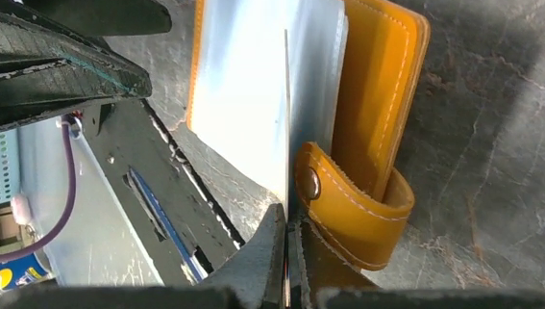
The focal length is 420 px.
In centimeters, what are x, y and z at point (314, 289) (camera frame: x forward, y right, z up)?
(7.5, 0.8, -2.5)

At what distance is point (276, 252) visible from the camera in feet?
0.318

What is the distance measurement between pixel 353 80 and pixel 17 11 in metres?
0.136

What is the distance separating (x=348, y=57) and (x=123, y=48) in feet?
0.811

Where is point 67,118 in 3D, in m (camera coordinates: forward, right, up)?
(0.469, -0.226, 0.039)

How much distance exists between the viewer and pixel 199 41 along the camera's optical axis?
0.714ft

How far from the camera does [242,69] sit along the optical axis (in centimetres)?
18.4

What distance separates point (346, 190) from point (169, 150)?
0.680 ft

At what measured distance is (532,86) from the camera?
0.113 metres

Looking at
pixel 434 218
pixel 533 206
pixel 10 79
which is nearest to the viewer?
pixel 533 206

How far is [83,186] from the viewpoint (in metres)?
0.474

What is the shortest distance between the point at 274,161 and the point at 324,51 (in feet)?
0.206

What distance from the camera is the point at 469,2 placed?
0.400ft

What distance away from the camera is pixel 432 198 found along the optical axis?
143mm

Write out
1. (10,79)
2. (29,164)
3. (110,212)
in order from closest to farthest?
(10,79) → (110,212) → (29,164)

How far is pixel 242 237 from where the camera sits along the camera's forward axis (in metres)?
0.243

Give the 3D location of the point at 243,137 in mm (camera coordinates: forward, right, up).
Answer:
(192, -13, 8)

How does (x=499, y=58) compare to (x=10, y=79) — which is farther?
(x=10, y=79)

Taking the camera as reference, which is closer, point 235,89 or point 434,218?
point 434,218

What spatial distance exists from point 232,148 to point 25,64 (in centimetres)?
9.5

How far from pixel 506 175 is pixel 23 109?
0.199 m

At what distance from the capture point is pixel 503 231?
12.5cm

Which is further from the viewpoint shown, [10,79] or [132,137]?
[132,137]
